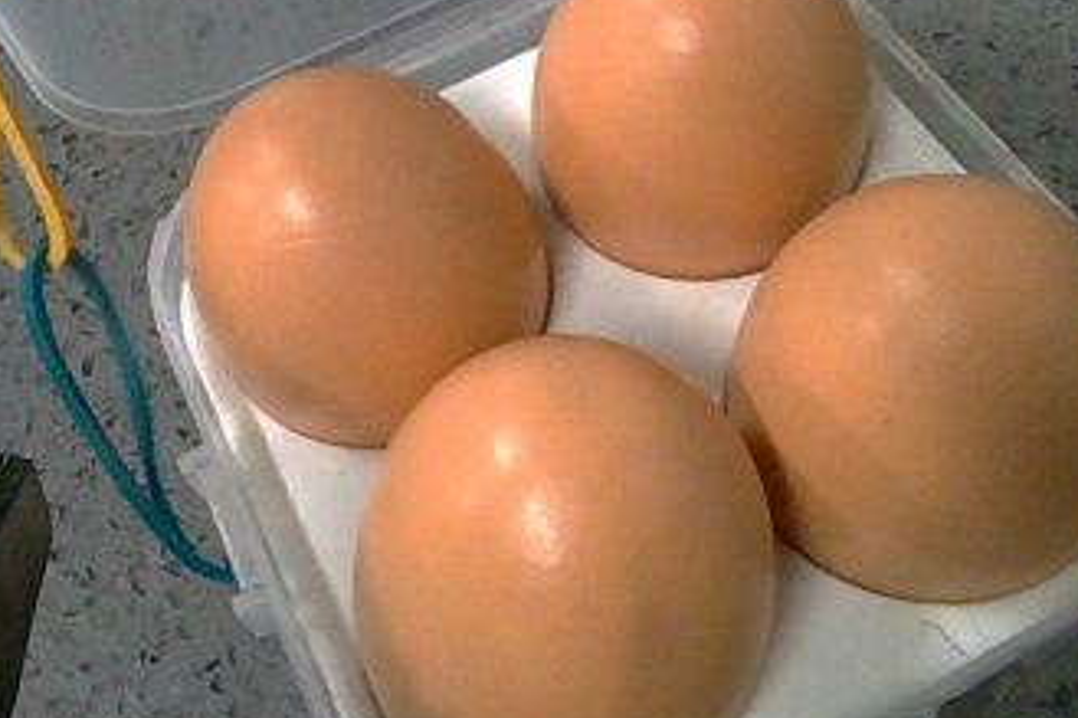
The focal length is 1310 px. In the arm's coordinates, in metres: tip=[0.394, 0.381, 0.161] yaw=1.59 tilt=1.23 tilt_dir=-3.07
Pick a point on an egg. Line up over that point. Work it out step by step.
Egg: at (571, 562)
Spot straight below the gripper: (562, 576)
Error right in the picture ≈ 0.000 m
Error up in the picture ≈ 0.001 m
Picture right, in the arm's axes = (cos(yaw), sin(yaw)) = (cos(1.59), sin(1.59)) = (-0.019, 1.000)
Picture up, in the arm's axes = (-sin(yaw), cos(yaw)) = (-1.000, -0.019)
Move = error right · picture right + error up · picture up = 0.000 · (-0.019, 1.000) + 0.001 · (-1.000, -0.019) = (-0.001, 0.000) m
Goal = tip + move = (0.394, 0.381) + (-0.001, 0.000) = (0.393, 0.381) m
Distance to move = √((-0.001)² + 0.000²) = 0.001 m
Lined up to begin with (within 0.02 m)? 0.001 < 0.02, so yes
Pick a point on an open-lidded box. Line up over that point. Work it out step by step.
Open-lidded box: at (886, 683)
Spot straight below the gripper: (562, 576)
Error right in the picture ≈ 0.029 m
Error up in the picture ≈ -0.003 m
Picture right, in the arm's axes = (cos(yaw), sin(yaw)) = (cos(1.59), sin(1.59)) = (-0.019, 1.000)
Picture up, in the arm's axes = (-sin(yaw), cos(yaw)) = (-1.000, -0.019)
Move = error right · picture right + error up · picture up = 0.029 · (-0.019, 1.000) + (-0.003) · (-1.000, -0.019) = (0.002, 0.029) m
Goal = tip + move = (0.394, 0.381) + (0.002, 0.029) = (0.396, 0.410) m
Distance to move = √(0.002² + 0.029²) = 0.029 m
Lined up to begin with (within 0.02 m)? 0.029 ≥ 0.02, so no
